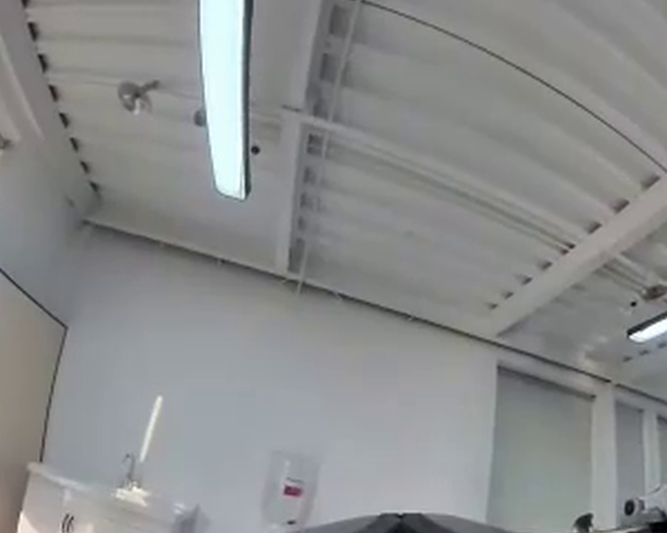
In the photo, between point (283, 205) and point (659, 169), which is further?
point (283, 205)

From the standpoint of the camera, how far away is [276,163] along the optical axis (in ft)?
7.435

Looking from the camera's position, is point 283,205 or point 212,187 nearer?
point 283,205

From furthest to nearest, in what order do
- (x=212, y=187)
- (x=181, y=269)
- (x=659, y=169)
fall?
(x=181, y=269)
(x=212, y=187)
(x=659, y=169)

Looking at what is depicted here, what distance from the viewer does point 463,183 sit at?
196.4 centimetres

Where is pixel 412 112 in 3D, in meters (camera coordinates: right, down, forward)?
(0.387, -0.831, 1.737)

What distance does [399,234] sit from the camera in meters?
2.488

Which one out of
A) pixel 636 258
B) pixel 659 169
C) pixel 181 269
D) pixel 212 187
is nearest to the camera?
pixel 659 169

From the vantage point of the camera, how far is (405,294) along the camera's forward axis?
9.840 ft

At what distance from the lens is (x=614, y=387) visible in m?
2.969

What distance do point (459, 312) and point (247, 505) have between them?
2453mm

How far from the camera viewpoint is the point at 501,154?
172.7 cm

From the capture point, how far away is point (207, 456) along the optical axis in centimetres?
217.5

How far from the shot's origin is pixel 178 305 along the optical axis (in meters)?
2.811

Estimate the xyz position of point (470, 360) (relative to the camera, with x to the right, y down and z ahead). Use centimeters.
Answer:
(128.8, 86.6, 288.3)

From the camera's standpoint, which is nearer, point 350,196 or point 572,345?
point 350,196

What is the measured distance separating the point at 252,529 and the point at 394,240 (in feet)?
7.856

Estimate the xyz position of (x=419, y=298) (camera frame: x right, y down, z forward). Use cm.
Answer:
(78.0, 28.0, 299.9)

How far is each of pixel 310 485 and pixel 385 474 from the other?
602 mm

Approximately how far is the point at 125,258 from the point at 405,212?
2.496 meters

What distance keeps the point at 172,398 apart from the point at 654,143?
3520 mm

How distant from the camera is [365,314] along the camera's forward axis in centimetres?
299.7

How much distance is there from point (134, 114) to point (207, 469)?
252.0 centimetres
